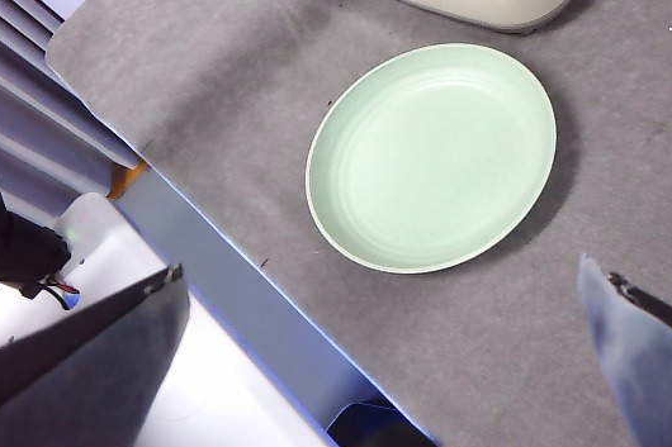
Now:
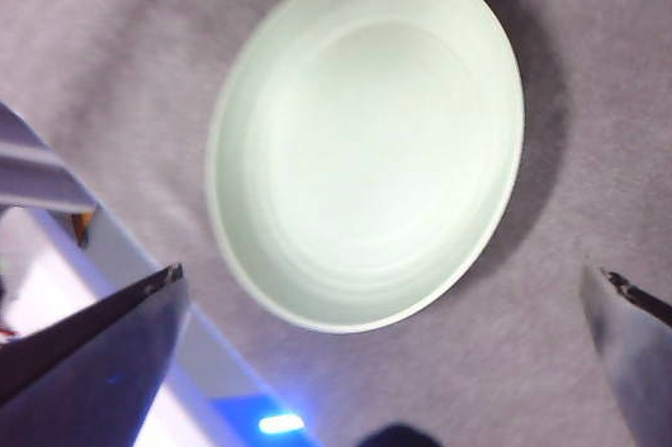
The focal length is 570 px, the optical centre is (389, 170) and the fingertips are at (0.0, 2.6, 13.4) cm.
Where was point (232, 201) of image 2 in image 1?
[320, 190]
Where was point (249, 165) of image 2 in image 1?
[335, 168]
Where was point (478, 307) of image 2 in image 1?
[507, 269]
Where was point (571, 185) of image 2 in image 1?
[579, 195]
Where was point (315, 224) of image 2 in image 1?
[383, 213]
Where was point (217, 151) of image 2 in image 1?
[314, 154]
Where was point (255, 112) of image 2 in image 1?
[346, 133]
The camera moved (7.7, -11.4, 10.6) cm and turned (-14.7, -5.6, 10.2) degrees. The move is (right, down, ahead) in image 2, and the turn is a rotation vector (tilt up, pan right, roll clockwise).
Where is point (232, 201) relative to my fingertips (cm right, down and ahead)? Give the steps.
Match in image 1: (320, 190)
Lens distortion: small
Without the rotation = (320, 190) rotated by (14.7, 5.6, -10.2) degrees = (367, 50)
Parallax in y = 50 - 201 = -151 px
Pixels from centre = 50 - 170 = -120 px
Depth = (focal length × move down - pixels from centre × move ahead) / parallax = (570 × (-11.4) - (-120) × 10.6) / (-151) = (-6498 - (-1272)) / (-151) = -5226 / (-151) = 34.6 cm
Right of the camera = (x - centre x) × depth / focal length = (232 - 389) × 34.6 / 570 = -9.5 cm
Down from the camera = (y - centre y) × depth / focal length = (201 - 170) × 34.6 / 570 = 1.9 cm
From the fingertips = (right, down, depth) - fingertips = (-9.5, 1.9, 34.6) - (0.0, 2.6, 13.4) = (-9.5, -0.7, 21.2) cm
Would the fingertips close on that exact spot? no
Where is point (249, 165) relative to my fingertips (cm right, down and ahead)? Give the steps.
Match in image 1: (335, 168)
Lens distortion: small
Without the rotation = (335, 168) rotated by (14.7, 5.6, -10.2) degrees = (377, 24)
Parallax in y = 24 - 165 = -141 px
Pixels from centre = 24 - 170 = -146 px
Depth = (focal length × move down - pixels from centre × move ahead) / parallax = (570 × (-11.4) - (-146) × 10.6) / (-141) = (-6498 - (-1547.6)) / (-141) = -4950.4 / (-141) = 35.1 cm
Right of the camera = (x - centre x) × depth / focal length = (249 - 389) × 35.1 / 570 = -8.6 cm
Down from the camera = (y - centre y) × depth / focal length = (165 - 170) × 35.1 / 570 = -0.3 cm
From the fingertips = (right, down, depth) - fingertips = (-8.6, -0.3, 35.1) - (0.0, 2.6, 13.4) = (-8.6, -2.9, 21.7) cm
Would the fingertips close on that exact spot? no
